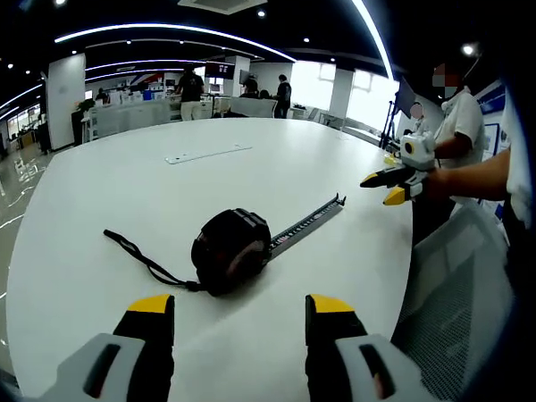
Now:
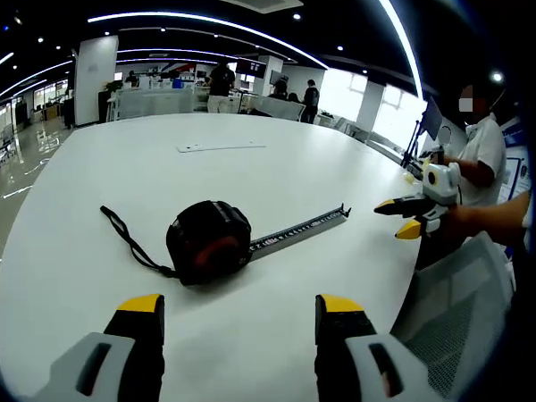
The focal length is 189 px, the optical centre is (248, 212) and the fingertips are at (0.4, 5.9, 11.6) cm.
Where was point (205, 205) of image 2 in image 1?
[228, 215]
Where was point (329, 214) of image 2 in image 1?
[327, 205]
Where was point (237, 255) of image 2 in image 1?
[260, 257]
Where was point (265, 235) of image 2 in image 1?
[276, 234]
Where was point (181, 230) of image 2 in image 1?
[207, 242]
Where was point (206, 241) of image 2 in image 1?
[236, 249]
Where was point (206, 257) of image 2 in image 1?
[236, 265]
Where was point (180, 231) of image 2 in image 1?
[206, 244]
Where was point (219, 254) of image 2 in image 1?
[246, 260]
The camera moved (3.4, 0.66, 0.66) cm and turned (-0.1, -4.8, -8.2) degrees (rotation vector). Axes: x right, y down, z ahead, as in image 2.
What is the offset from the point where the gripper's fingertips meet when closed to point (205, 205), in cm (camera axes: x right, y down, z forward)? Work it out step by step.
In image 1: (228, 215)
Lens distortion: small
With the camera's turn undone = (228, 215) rotated by (0.1, 4.8, 8.2) degrees = (244, 213)
Shift in x = 244 - 205 = 39 px
Pixels from centre = 244 - 248 = -4 px
Depth = (focal length × move right - pixels from centre × move ahead) / shift = (189 × 3.4 - (-4) × 0.66) / 39 = (642.6 - (-2.64)) / 39 = 645.24 / 39 = 16.5 cm
Right of the camera = (x - centre x) × depth / focal length = (205 - 248) × 16.5 / 189 = -3.8 cm
Down from the camera = (y - centre y) × depth / focal length = (205 - 212) × 16.5 / 189 = -0.6 cm
Offset = (right, down, depth) - fingertips = (-3.8, -0.6, 16.5) - (0.4, 5.9, 11.6) = (-4.2, -6.5, 4.9) cm
Would the fingertips close on that exact spot? no
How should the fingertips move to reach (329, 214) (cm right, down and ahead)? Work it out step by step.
In image 1: (327, 205)
Lens distortion: small
With the camera's turn undone = (327, 205) rotated by (0.1, 4.8, 8.2) degrees = (346, 217)
Shift in x = 346 - 329 = 17 px
Pixels from centre = 346 - 248 = 98 px
Depth = (focal length × move right - pixels from centre × move ahead) / shift = (189 × 3.4 - 98 × 0.66) / 17 = (642.6 - 64.68) / 17 = 577.92 / 17 = 34.0 cm
Right of the camera ≈ 15.4 cm
Down from the camera ≈ 0.5 cm
Offset = (right, down, depth) - fingertips = (15.4, 0.5, 34.0) - (0.4, 5.9, 11.6) = (15.0, -5.4, 22.4) cm
Would the fingertips close on that exact spot? no
